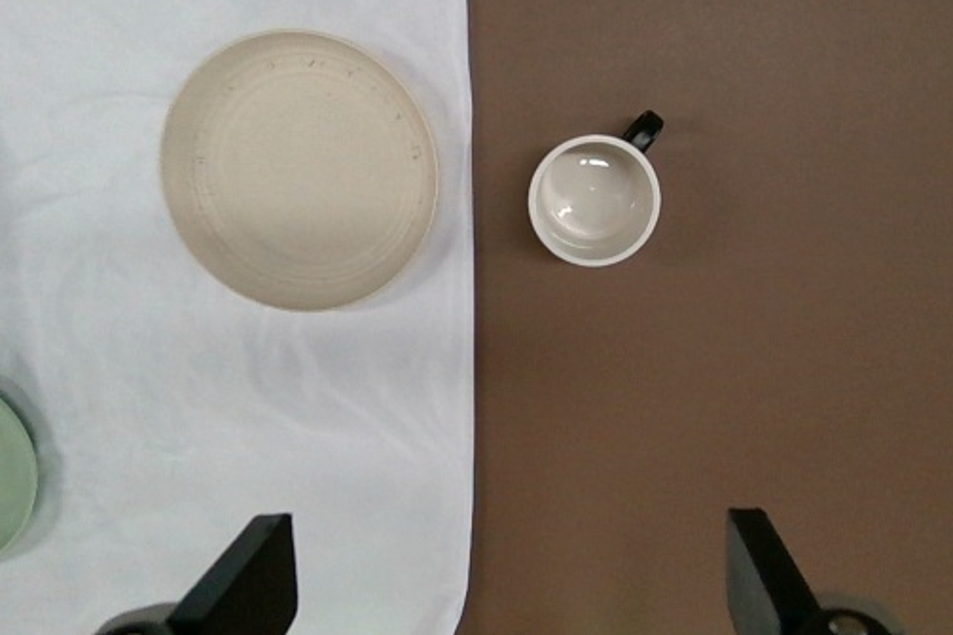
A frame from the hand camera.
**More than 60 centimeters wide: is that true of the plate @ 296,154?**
no

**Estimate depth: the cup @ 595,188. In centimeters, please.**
60.7 centimeters

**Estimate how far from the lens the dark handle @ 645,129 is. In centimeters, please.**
57.7 centimeters

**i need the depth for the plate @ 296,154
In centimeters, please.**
60.2 centimeters

